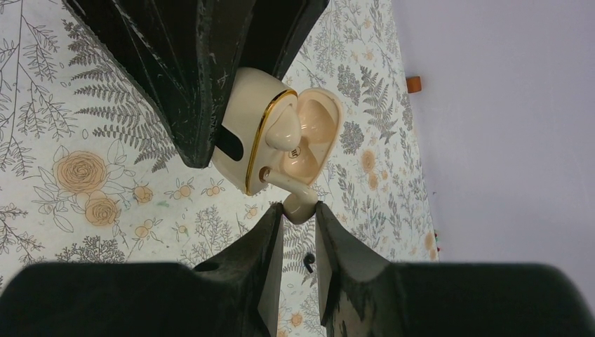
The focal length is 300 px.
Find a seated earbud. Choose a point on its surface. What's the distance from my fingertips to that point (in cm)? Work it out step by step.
Where the fingertips would meet: at (298, 209), depth ~ 14.9 cm
Seated earbud: at (283, 133), depth ~ 11.1 cm
Forward = object depth - fingertip depth = 11.1 - 14.9 = -3.8 cm
Right of the fingertips ~ -0.5 cm
Down from the fingertips ~ -3.2 cm
Total distance = sqrt(forward**2 + right**2 + down**2) = sqrt((-3.8)**2 + (-0.5)**2 + (-3.2)**2) = 5.0 cm
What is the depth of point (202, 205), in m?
0.36
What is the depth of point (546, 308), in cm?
3.0
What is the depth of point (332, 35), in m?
0.49
